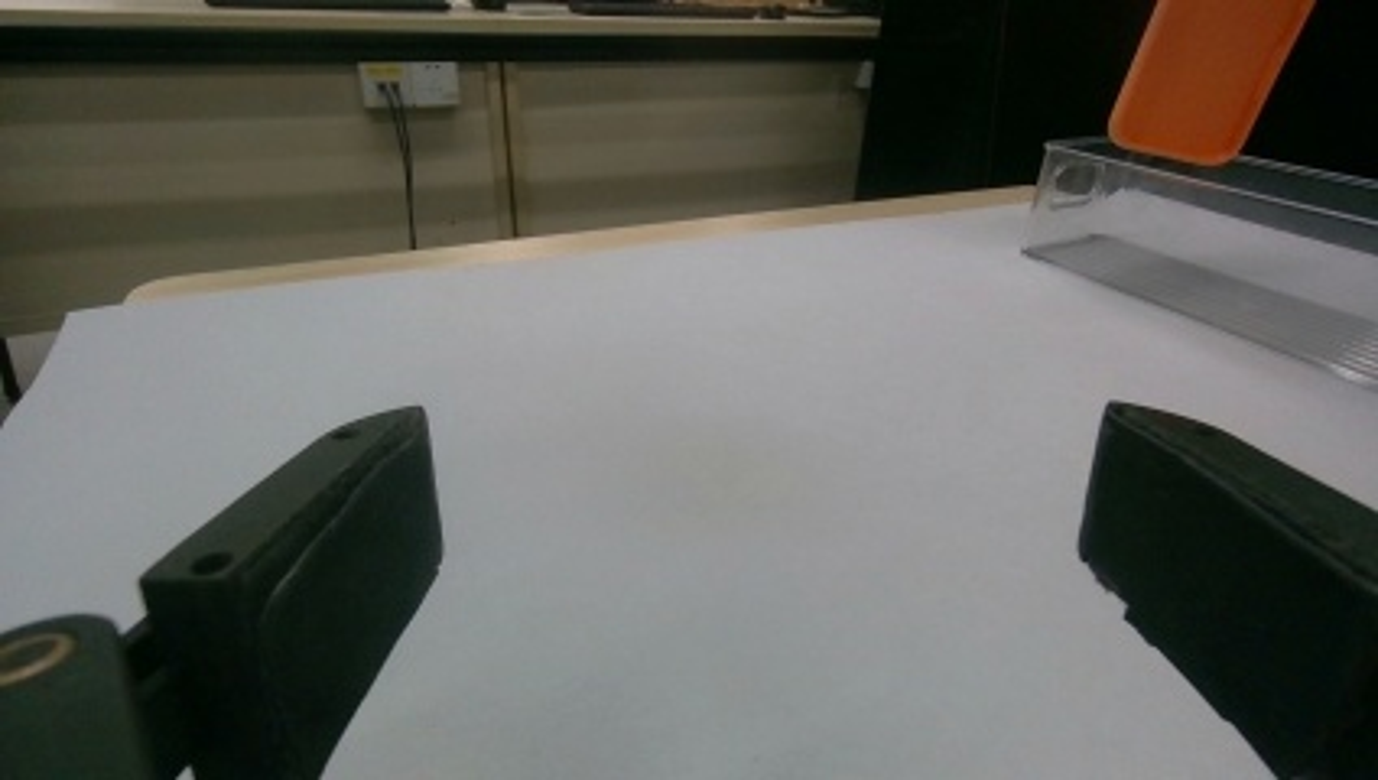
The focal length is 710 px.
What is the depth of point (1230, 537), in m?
0.07
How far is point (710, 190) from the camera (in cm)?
174.8
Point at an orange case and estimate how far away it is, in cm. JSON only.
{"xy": [1210, 73], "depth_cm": 39.2}
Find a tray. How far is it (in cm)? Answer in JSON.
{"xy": [1220, 245], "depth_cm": 37.5}
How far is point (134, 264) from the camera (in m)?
1.25
